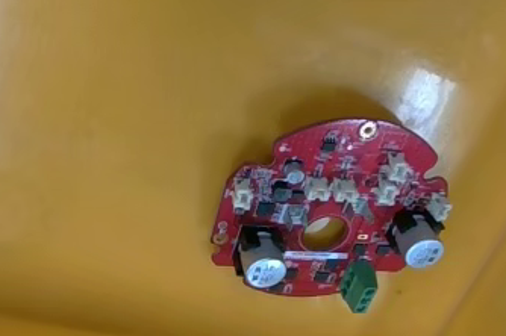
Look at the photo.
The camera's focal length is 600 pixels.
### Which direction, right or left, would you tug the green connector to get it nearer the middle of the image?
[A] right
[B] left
[B] left

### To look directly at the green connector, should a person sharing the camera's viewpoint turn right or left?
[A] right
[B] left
[A] right

